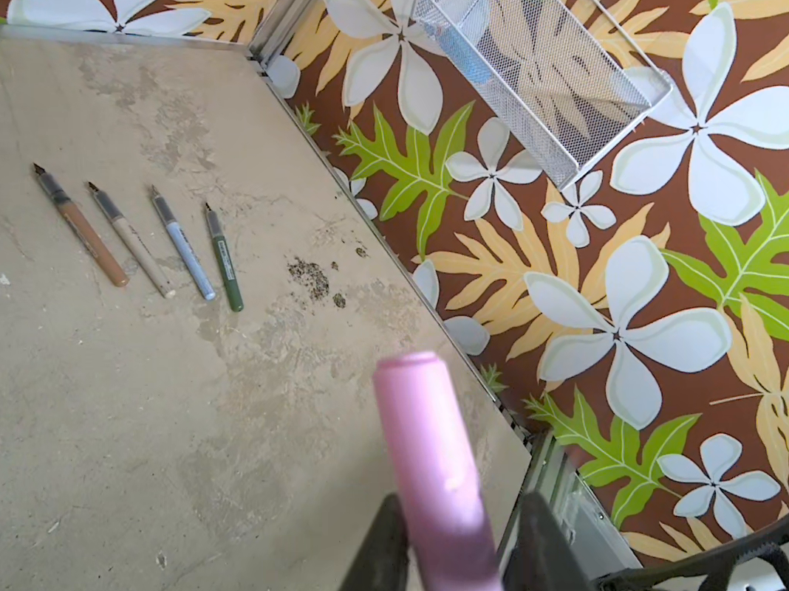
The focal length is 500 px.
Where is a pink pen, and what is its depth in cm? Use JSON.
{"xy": [427, 439], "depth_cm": 7.7}
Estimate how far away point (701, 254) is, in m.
0.62
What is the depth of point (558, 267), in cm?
70.6
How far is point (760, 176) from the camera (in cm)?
57.5
